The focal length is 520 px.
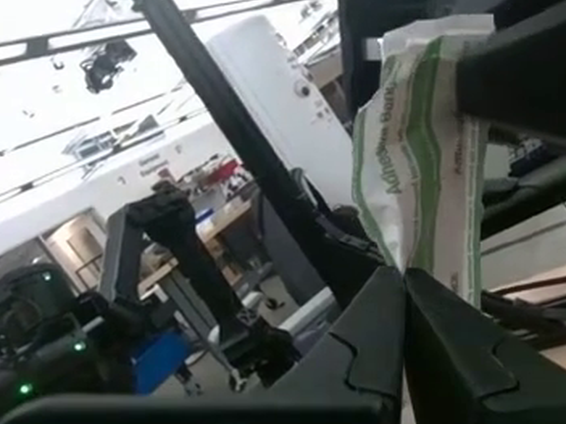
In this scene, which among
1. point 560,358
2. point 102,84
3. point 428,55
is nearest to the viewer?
point 428,55

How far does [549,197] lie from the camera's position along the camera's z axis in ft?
2.797

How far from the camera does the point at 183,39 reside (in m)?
0.625

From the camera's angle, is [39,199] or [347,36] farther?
[39,199]

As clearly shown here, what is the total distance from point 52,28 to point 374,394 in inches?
164.49

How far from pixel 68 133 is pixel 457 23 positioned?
14.702ft

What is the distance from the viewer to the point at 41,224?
415.8cm

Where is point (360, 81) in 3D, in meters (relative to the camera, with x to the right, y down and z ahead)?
(0.032, -0.053, 0.210)

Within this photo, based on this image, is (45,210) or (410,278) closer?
(410,278)

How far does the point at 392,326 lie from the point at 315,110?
365.9 centimetres

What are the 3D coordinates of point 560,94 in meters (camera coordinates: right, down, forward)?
(0.064, -0.027, 0.113)

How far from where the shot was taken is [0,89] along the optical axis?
377.8 centimetres

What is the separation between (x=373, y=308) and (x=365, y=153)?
0.038m

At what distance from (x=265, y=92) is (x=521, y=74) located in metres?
3.631

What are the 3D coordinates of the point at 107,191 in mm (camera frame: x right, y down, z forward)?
(-1349, -168, 4280)

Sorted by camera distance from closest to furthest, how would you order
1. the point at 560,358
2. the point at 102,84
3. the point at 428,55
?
the point at 428,55, the point at 560,358, the point at 102,84

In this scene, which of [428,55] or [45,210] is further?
[45,210]

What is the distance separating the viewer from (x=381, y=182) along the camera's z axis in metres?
0.108

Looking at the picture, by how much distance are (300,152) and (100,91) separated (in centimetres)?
161.7

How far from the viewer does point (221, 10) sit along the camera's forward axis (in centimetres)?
376.1

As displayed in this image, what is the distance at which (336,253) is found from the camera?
661 mm

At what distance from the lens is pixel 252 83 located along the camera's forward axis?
364.2 cm

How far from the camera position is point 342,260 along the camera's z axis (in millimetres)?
662
